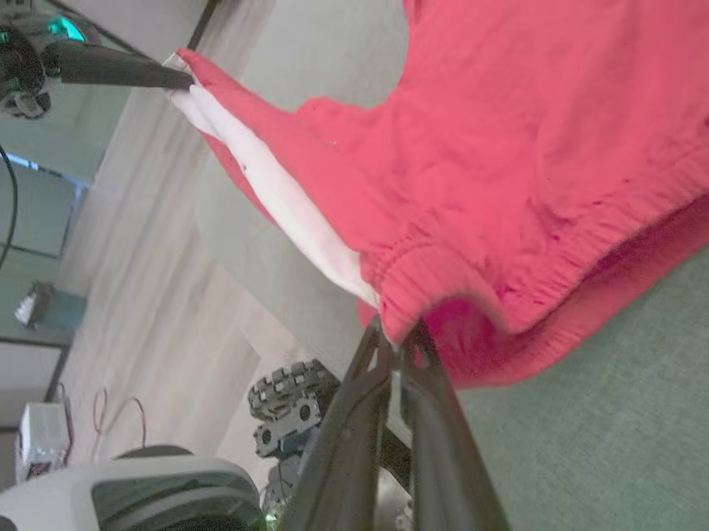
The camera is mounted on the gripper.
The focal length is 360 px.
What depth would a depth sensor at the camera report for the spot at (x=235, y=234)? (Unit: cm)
46.3
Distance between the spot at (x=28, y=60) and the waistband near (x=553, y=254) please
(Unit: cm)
34.4
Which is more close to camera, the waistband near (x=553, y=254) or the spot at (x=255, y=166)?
waistband near (x=553, y=254)
